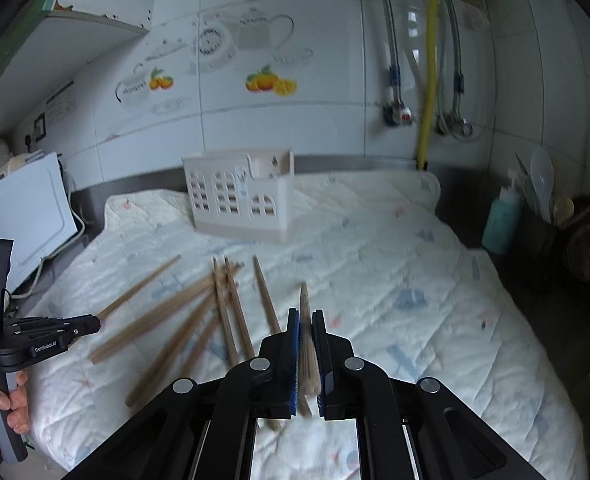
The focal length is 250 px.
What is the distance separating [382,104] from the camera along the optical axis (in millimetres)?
419

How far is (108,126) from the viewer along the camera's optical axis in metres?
0.442

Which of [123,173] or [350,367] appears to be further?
[123,173]

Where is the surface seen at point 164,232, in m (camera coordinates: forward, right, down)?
(0.456, -0.265, -0.018)

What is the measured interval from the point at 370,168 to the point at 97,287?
539 mm

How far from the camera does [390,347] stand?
207mm

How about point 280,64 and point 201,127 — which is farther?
point 201,127

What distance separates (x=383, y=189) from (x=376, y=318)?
0.303 meters

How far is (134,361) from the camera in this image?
0.642 ft

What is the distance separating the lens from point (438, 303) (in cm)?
25.0

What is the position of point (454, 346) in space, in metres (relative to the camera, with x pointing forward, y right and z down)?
(0.194, 0.161, 0.105)

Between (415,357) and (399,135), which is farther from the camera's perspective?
(399,135)

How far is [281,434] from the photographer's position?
14.3cm

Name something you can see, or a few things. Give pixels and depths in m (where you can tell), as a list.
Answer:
- loose chopsticks (192, 322): 0.244 m
- holder (243, 198): 0.378 m
- white appliance (25, 214)
- yellow pipe (431, 81): 0.353 m
- teal bottle (499, 218): 0.330 m

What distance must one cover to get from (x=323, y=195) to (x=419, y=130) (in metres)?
0.251

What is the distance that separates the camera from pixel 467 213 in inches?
18.99

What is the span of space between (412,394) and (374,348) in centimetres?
16.4

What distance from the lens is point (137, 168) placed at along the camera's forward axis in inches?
19.67
